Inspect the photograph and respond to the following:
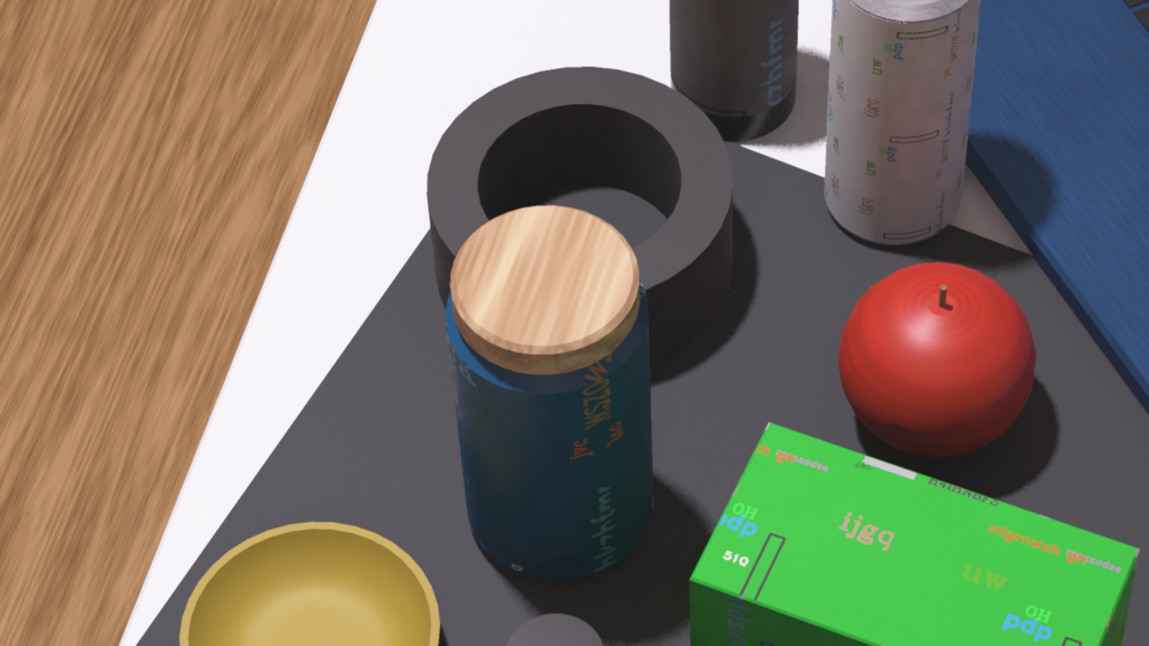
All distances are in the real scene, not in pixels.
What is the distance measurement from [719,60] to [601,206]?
7.4 centimetres

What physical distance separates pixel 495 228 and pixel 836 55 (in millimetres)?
170

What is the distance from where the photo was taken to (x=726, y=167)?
1.19 metres

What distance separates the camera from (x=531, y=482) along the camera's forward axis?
1084mm

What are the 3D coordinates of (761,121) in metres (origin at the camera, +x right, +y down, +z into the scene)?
(0.073, -0.079, 1.252)

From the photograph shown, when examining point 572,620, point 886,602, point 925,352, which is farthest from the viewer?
point 925,352

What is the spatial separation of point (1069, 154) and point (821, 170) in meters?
0.10

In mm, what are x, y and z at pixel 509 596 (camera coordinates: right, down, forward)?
(-23, 97, 1135)

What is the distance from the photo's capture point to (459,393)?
1.07 metres

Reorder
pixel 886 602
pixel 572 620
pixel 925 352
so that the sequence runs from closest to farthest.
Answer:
pixel 572 620 < pixel 886 602 < pixel 925 352

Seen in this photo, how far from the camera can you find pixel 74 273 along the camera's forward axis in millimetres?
2156

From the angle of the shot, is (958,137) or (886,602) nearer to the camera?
(886,602)

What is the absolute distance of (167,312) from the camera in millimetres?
2133

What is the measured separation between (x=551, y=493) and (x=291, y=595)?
0.360 ft

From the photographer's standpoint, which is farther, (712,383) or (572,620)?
(712,383)

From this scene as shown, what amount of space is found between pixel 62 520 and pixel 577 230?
104.3 centimetres

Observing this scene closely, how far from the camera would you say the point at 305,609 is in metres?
1.13

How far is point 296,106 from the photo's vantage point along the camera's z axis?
2.24 meters

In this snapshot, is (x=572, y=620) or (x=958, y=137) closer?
(x=572, y=620)

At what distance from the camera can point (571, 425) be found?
105.7 centimetres

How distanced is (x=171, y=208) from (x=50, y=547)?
0.28 meters

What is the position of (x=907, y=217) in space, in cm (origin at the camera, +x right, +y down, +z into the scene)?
(12.6, -4.0, 120.6)

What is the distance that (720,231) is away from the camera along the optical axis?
1.17m
